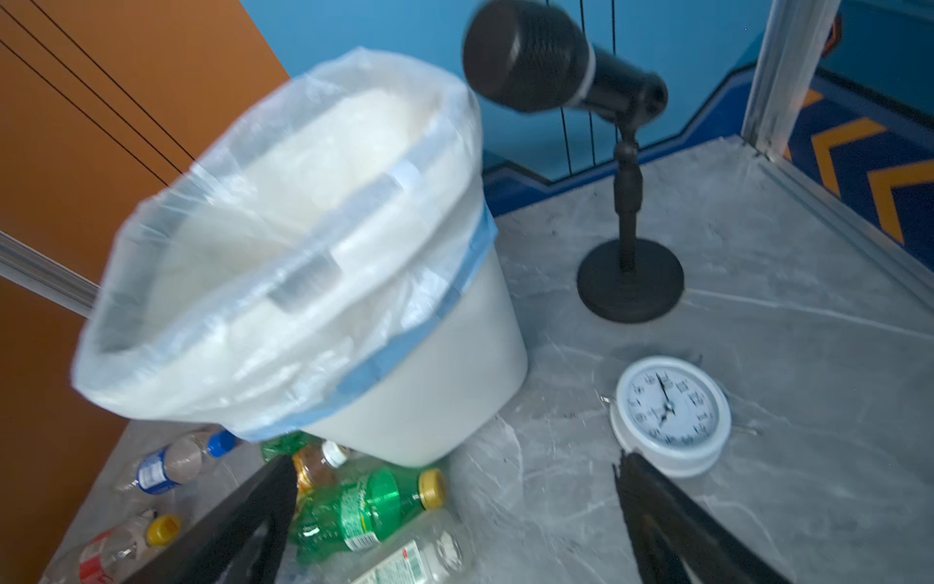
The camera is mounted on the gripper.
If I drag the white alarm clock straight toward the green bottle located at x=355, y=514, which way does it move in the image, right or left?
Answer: left
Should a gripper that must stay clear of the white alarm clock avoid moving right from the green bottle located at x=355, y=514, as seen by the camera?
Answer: yes
